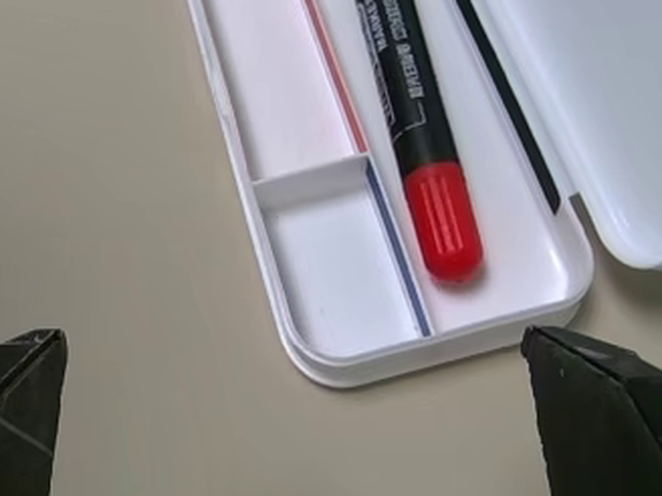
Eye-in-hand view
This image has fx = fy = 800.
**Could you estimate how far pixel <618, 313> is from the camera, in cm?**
22.7

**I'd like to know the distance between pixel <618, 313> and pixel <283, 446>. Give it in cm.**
9.9

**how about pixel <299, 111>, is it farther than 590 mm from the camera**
nope

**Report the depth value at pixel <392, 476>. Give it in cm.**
20.5

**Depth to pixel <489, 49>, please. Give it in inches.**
10.2

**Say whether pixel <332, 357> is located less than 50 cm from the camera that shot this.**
yep

